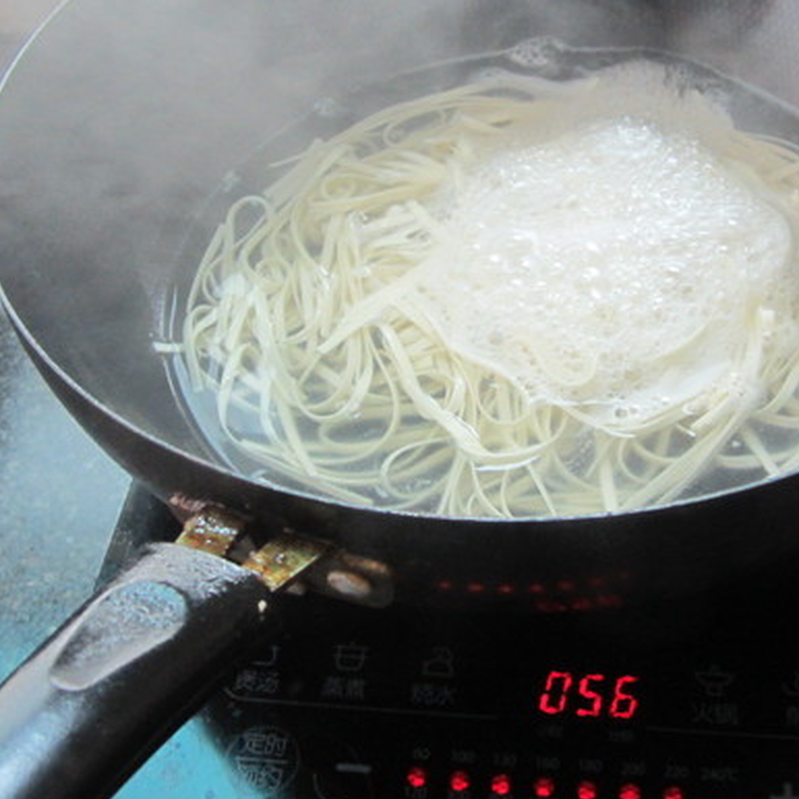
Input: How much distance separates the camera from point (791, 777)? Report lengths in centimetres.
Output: I'd say 55.4 cm.
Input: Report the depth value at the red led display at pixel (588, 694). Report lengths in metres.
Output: Looks like 0.571 m.
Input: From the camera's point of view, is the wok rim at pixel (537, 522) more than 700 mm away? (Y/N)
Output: N.
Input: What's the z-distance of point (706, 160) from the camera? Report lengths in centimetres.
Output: About 71.9 cm from the camera.
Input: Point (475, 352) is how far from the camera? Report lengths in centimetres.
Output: I'd estimate 66.0 cm.
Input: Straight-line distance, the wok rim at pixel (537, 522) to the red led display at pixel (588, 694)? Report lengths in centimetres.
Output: It's about 10.7 cm.
